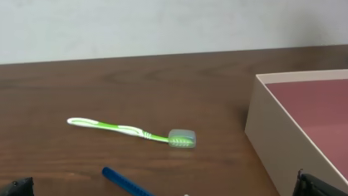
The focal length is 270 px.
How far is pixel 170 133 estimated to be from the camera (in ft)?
1.20

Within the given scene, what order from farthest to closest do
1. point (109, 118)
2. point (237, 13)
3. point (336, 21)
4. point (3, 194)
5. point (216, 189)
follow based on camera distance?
point (336, 21), point (237, 13), point (109, 118), point (216, 189), point (3, 194)

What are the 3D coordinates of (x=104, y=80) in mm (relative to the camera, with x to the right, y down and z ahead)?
(-134, -34, 512)

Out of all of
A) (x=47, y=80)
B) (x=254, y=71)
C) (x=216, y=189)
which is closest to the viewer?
(x=216, y=189)

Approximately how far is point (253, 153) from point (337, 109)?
14.5cm

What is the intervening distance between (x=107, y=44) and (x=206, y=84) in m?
0.24

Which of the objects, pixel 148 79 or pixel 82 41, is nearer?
pixel 148 79

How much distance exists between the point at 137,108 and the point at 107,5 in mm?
244

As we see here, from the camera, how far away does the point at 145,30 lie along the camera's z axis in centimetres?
58.5

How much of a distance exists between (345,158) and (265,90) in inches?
5.62

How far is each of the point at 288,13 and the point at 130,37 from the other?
14.23 inches

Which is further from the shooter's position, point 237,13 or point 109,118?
point 237,13

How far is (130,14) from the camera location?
0.56 meters

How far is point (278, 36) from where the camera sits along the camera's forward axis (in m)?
0.65

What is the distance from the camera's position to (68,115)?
412mm

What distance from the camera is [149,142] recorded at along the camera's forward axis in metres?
0.37

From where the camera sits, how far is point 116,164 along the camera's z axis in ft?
1.09

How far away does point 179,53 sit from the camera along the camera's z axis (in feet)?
2.06

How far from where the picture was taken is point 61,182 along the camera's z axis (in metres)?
0.30

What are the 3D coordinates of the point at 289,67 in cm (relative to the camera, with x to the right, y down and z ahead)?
(24.0, -6.4, 57.4)

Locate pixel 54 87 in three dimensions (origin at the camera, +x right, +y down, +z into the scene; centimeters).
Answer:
(-22.1, -1.9, 48.6)

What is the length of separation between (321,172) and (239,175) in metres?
0.10

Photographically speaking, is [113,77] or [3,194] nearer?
[3,194]
